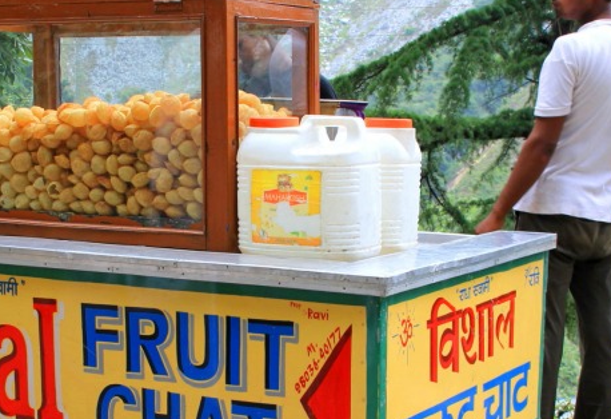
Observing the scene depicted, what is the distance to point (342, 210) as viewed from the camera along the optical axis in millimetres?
2988

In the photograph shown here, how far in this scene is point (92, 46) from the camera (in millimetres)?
3720

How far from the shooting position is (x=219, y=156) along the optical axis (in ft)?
10.6

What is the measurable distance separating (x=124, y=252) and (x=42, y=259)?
0.81ft

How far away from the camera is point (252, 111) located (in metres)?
3.40

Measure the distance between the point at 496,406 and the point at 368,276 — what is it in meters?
0.98

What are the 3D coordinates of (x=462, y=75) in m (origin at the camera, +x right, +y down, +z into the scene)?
(1.60, -1.37, 12.01)

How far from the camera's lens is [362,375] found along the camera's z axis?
2.84 meters

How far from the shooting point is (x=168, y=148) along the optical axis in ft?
11.2

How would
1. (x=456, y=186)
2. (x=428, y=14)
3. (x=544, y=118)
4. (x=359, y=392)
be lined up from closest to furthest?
(x=359, y=392), (x=544, y=118), (x=456, y=186), (x=428, y=14)

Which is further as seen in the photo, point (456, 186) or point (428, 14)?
point (428, 14)

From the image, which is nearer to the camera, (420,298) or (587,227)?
(420,298)

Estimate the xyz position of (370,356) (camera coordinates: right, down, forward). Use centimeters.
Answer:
(16, 36, 282)

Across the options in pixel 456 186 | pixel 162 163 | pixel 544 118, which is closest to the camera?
pixel 162 163

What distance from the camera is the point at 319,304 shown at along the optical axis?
9.48 feet

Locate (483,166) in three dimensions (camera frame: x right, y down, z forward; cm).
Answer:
(199, -48, 1314)

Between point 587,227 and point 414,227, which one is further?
point 587,227

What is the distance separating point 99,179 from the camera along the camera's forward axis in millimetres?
3537

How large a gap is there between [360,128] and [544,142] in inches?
47.6

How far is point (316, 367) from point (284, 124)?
0.69m

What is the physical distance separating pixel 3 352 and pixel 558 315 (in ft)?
6.54

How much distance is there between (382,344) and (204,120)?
0.87 meters

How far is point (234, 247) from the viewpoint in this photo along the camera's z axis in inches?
128
